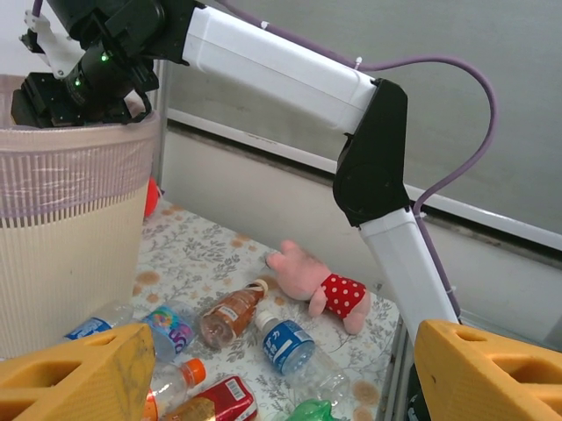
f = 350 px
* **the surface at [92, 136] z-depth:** 351 mm
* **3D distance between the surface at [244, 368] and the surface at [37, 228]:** 318 mm
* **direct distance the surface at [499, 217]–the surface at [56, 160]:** 745 mm
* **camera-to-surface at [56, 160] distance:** 332 mm
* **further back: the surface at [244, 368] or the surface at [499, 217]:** the surface at [499, 217]
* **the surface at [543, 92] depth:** 593 mm
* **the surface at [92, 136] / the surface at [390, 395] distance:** 515 mm
